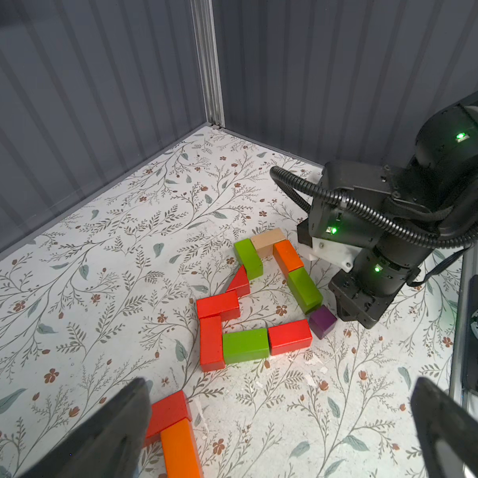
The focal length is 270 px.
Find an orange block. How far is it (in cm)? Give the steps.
Pixel: (179, 443)
Opposite edges: (164, 453), (196, 447)
Apparent span = sqrt((196 - 164)^2 + (453 - 447)^2) = 33 px
Actual span: about 3.4 cm
Distance from the camera = focal length * actual span / apparent span = 270 * 3.4 / 33 = 27.8 cm
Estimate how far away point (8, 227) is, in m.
0.485
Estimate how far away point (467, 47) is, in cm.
45.9
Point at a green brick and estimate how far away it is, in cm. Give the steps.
Pixel: (245, 345)
Opposite edges: (223, 349), (268, 342)
Apparent span = sqrt((268 - 223)^2 + (349 - 342)^2) = 46 px
Actual span: about 6.0 cm
Distance from the camera = focal length * actual span / apparent span = 270 * 6.0 / 46 = 35.2 cm
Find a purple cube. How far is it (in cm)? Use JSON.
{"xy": [323, 321], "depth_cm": 39.1}
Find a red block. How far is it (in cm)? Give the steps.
Pixel: (291, 337)
Opposite edges: (269, 341), (311, 332)
Apparent span = sqrt((311 - 269)^2 + (341 - 332)^2) = 43 px
Actual span: about 5.9 cm
Distance from the camera = focal length * actual span / apparent span = 270 * 5.9 / 43 = 37.0 cm
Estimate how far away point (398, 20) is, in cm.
48.2
